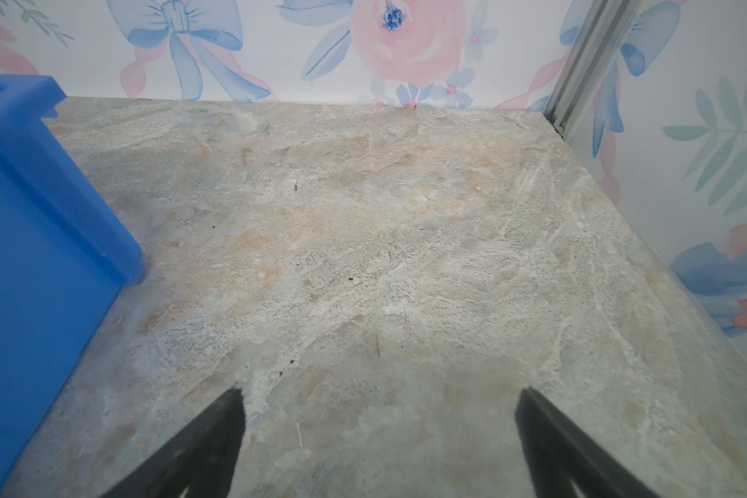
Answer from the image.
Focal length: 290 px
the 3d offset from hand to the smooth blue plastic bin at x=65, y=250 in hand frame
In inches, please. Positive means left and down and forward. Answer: [7, 0, 3]
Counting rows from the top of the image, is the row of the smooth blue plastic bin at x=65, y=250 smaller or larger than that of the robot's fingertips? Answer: smaller
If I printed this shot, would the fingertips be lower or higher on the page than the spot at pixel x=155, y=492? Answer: higher
